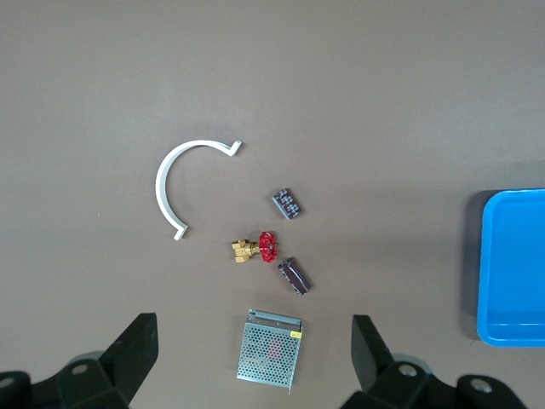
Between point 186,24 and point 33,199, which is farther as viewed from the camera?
point 33,199

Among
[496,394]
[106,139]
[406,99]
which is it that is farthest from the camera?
[106,139]

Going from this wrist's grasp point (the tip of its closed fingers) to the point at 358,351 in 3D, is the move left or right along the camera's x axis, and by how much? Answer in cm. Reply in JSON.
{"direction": "right", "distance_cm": 4.5}

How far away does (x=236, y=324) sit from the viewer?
1.992ft

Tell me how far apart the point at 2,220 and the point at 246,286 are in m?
0.468

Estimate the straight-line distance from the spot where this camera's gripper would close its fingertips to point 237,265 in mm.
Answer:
432

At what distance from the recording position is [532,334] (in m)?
0.552

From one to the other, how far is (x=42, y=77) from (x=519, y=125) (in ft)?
2.617

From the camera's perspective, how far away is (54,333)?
634 millimetres

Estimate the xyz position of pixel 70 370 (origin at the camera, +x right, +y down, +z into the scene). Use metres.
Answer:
(-0.065, 0.051, 0.103)

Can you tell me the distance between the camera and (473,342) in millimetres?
582

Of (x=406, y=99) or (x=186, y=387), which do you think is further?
(x=186, y=387)

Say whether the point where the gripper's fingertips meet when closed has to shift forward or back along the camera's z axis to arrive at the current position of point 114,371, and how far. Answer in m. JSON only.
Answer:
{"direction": "back", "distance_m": 0.051}

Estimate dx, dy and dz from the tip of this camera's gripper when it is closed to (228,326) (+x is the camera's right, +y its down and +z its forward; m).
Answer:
(-0.076, 0.157, 0.445)

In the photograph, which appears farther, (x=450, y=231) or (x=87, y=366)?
(x=450, y=231)

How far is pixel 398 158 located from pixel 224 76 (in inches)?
12.47

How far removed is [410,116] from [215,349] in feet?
1.765

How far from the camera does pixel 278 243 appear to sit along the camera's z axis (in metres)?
0.579

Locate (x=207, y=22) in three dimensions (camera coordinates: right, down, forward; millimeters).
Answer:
(-110, -301, 532)

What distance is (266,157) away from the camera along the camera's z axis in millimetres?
558

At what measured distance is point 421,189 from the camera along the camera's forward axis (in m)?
0.549

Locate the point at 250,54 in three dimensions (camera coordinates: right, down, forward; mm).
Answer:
(-40, -249, 535)

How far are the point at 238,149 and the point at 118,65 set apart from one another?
0.245 m

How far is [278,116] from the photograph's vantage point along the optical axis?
0.547 metres

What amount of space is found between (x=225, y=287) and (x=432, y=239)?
14.61 inches

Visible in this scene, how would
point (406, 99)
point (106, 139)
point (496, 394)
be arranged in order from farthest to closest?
point (106, 139) → point (406, 99) → point (496, 394)

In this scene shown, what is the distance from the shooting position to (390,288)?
1.896 ft
